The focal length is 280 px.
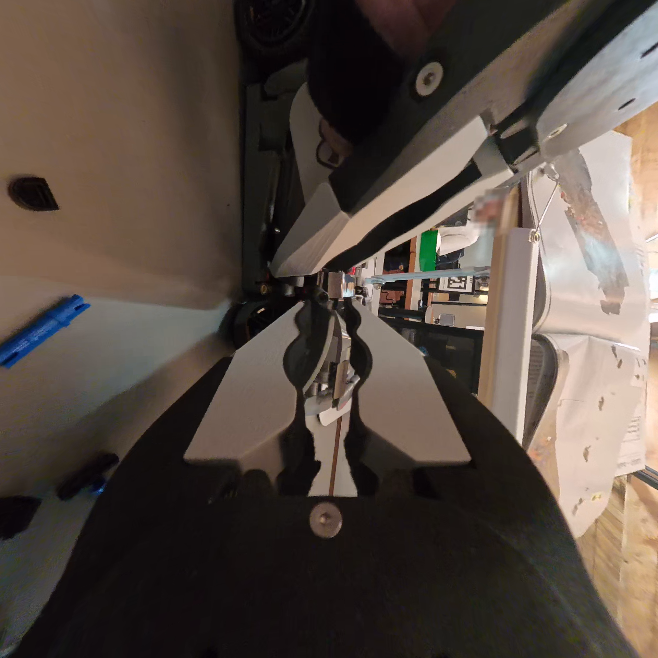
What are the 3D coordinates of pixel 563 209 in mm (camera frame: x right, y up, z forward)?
(242, 123, 285)

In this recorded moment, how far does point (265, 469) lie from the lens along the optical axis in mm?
68

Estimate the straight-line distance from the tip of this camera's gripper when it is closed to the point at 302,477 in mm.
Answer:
180

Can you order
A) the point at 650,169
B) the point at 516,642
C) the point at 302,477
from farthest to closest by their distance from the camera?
the point at 650,169 → the point at 302,477 → the point at 516,642

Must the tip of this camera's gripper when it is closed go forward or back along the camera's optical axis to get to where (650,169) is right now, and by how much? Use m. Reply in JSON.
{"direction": "forward", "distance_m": 3.258}

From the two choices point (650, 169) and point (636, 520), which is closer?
point (636, 520)

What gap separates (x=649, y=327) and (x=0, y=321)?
561 mm

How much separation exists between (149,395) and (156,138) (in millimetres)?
97

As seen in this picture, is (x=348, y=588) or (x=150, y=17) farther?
(x=150, y=17)

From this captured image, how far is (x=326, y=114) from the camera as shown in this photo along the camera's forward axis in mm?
80

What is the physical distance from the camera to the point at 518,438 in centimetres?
23.6

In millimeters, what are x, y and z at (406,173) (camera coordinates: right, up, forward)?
(22, 43, 77)

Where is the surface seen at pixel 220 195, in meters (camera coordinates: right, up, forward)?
(-0.053, 0.064, 0.134)

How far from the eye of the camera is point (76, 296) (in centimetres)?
8.1

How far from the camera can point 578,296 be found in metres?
0.274

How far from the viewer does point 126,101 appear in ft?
0.302

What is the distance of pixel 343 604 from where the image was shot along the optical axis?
0.132 feet

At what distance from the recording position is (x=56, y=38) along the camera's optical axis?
7.5 centimetres

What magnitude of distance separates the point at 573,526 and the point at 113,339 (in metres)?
0.472

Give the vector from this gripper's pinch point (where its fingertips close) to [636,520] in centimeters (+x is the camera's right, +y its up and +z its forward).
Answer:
(355.3, -223.0, 303.7)

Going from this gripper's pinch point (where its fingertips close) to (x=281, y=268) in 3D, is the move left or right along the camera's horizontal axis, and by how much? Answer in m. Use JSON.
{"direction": "left", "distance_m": 0.023}

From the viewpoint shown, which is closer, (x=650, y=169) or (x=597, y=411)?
(x=597, y=411)

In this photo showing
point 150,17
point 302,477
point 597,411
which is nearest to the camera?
point 150,17

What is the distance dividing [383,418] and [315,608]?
0.133ft

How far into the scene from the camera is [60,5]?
0.245 feet

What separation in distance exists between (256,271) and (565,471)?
1.218 ft

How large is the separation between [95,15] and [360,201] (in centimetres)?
9.6
